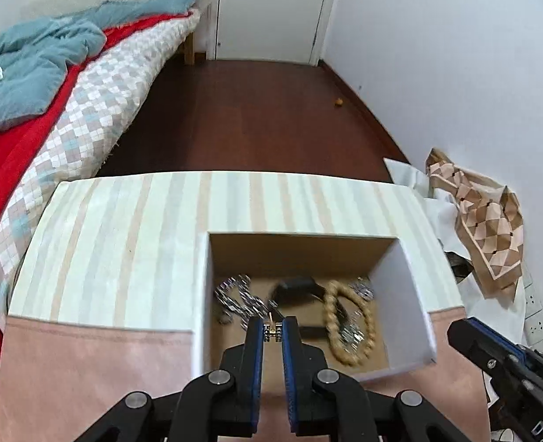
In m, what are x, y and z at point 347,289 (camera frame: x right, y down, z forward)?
(0.078, 0.069, 0.262)

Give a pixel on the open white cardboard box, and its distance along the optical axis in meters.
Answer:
[411, 289], 0.208 meters

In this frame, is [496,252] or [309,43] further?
[309,43]

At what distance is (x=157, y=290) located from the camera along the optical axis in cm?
24.4

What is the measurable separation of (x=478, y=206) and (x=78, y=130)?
1.047 metres

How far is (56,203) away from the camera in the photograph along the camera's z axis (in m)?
0.292

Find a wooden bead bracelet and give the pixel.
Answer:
(350,325)

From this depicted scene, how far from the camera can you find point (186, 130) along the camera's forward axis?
1.192 m

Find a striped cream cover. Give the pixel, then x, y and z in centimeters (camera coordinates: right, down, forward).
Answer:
(128, 237), at (-16.3, 1.5, 27.7)

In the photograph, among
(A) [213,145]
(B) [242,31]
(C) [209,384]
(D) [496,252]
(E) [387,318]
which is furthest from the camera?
(B) [242,31]

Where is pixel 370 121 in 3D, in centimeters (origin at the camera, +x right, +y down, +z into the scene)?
(58.2, -60.6, 145.7)

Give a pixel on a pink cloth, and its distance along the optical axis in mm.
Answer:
[92,386], 171 mm

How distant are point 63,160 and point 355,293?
46.0 cm

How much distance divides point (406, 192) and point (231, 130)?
3.281 feet

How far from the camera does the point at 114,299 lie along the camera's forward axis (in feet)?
0.754

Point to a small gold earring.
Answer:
(273,331)

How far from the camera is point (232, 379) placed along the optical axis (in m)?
0.066

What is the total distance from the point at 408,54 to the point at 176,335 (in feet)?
4.719

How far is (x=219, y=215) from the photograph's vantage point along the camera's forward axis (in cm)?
31.3

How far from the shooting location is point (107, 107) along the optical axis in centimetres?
45.1

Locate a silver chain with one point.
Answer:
(235, 298)

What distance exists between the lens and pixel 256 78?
171.1 centimetres

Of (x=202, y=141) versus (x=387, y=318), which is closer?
(x=387, y=318)
